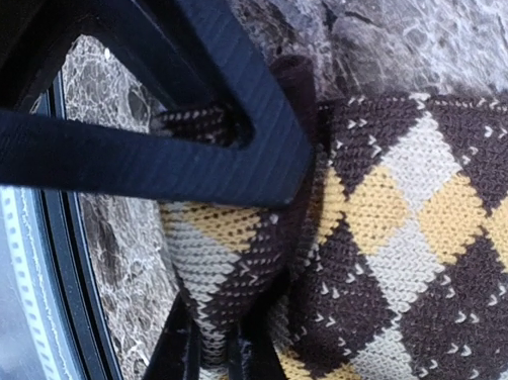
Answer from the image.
The left/right displacement of the fabric at (408, 320) relative to the tool tip is 3.8 centimeters right.
The fabric at (408, 320) appears at a camera distance of 5.8 centimeters.
